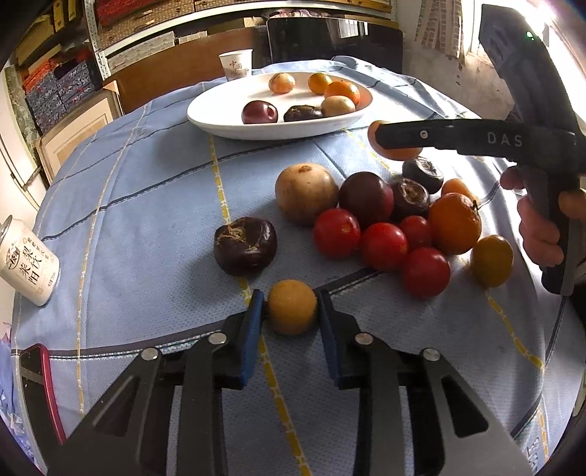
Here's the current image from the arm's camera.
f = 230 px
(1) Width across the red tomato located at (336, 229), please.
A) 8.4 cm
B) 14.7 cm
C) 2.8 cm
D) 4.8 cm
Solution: C)
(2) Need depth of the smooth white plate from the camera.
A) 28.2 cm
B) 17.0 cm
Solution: A)
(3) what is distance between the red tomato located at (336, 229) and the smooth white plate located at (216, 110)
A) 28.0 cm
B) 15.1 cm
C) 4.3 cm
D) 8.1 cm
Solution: A)
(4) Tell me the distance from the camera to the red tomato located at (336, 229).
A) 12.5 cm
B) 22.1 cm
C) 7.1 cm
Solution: A)
